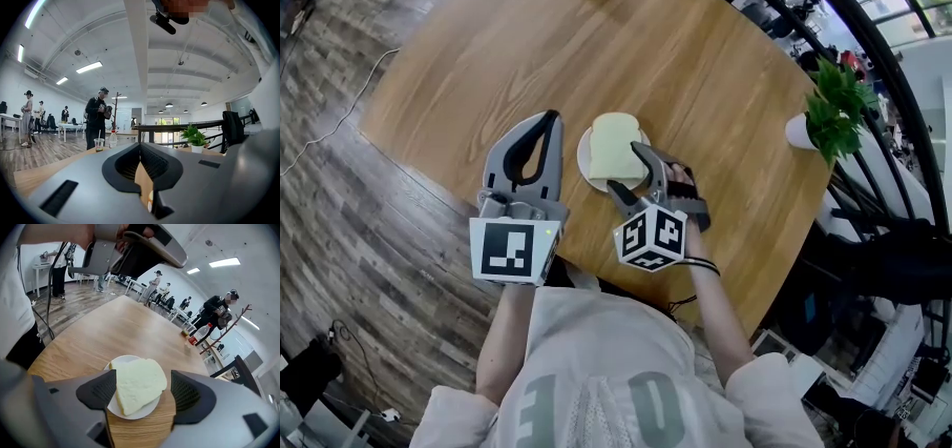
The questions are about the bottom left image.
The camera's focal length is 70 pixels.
By what amount is the surface at (172,288) deeper than the surface at (136,340)? Tell me briefly.

The surface at (172,288) sits 4.09 m further back.

Which is closest to the camera between the surface at (147,328) and the surface at (186,332)? Tell me briefly.

It looks like the surface at (147,328) is nearer.

Which lies at the greater depth: the surface at (109,288) or the surface at (97,301)? Tell me briefly.

That would be the surface at (109,288).

